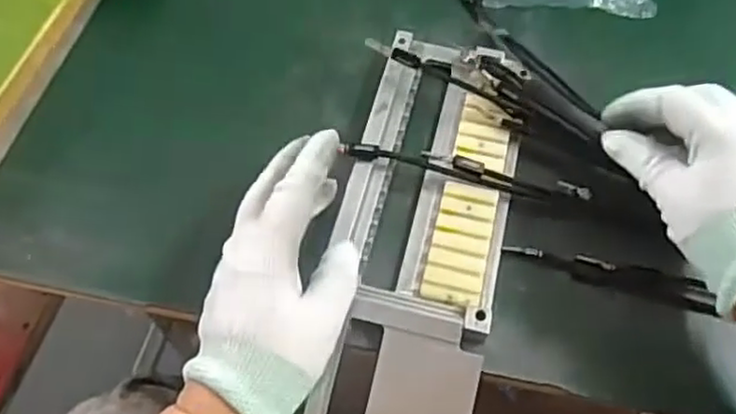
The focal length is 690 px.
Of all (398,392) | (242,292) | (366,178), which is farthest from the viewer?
(366,178)

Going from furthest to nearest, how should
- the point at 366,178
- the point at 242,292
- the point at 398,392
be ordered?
1. the point at 366,178
2. the point at 398,392
3. the point at 242,292

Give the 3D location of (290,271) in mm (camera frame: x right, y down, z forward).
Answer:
(-38, 31, 350)

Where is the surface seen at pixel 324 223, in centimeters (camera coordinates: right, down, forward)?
(-2.5, 0.9, 41.1)

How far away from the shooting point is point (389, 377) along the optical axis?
38.2cm

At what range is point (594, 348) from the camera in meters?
0.393

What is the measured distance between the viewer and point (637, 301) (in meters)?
0.407

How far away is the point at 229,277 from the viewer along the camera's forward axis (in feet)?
1.163

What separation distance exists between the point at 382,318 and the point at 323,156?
0.095m

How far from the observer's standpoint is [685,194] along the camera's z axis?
1.141 feet

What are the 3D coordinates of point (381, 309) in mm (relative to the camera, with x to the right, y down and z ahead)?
(8, 56, 388)

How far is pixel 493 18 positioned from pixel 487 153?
125 mm

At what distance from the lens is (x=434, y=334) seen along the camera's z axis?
0.382 m

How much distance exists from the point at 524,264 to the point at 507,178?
0.057 m

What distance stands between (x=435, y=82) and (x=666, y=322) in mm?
211

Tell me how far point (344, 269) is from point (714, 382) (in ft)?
0.688

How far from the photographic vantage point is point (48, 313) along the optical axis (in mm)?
754

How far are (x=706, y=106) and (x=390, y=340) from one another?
0.691 ft

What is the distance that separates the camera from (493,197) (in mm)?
426

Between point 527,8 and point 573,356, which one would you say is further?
point 527,8

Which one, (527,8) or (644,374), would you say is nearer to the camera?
(644,374)

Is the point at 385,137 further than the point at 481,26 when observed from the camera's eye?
No

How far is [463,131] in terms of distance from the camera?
0.454 meters
